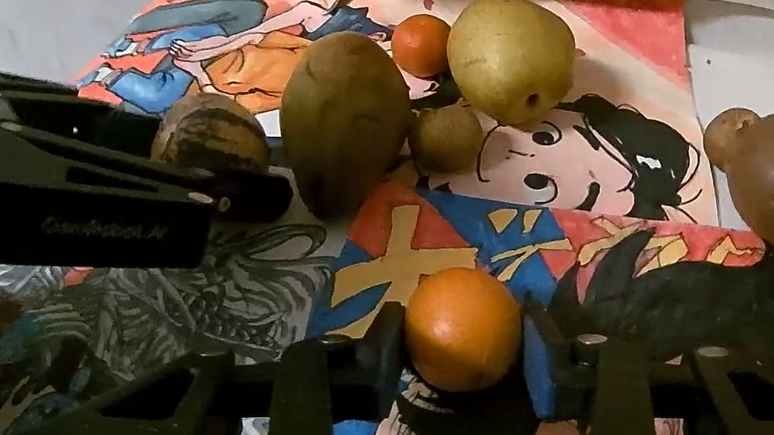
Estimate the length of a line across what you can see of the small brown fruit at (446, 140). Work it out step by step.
Real size: about 2.7 cm
Edges: (444, 106), (448, 173)
Size in pixels = sqrt((448 - 444)^2 + (173 - 106)^2) = 67 px
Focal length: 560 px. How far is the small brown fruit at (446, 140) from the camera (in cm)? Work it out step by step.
Distance from the camera = focal length * real size / size in pixels = 560 * 2.7 / 67 = 22.6 cm
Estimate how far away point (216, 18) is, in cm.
32.5
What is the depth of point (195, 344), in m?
0.166
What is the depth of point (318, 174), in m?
0.196
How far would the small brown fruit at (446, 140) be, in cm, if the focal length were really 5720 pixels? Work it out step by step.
Distance from the camera = focal length * real size / size in pixels = 5720 * 2.7 / 67 = 230.5 cm
